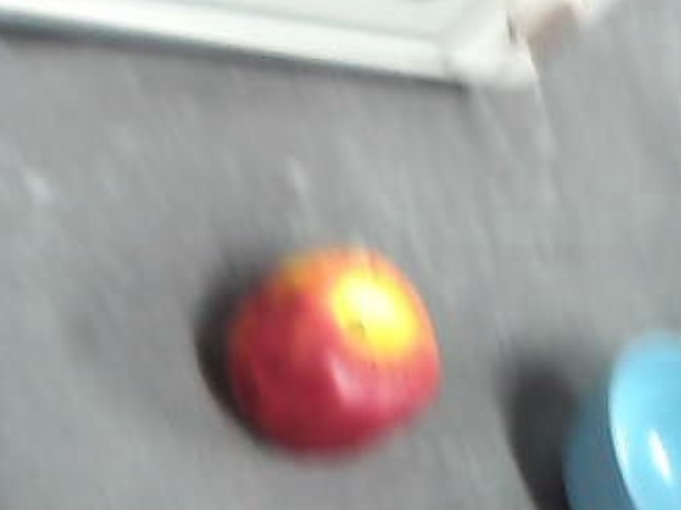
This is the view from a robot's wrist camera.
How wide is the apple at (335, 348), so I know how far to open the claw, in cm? It's about 7.8 centimetres across.
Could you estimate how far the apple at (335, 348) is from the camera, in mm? About 321 millimetres from the camera.
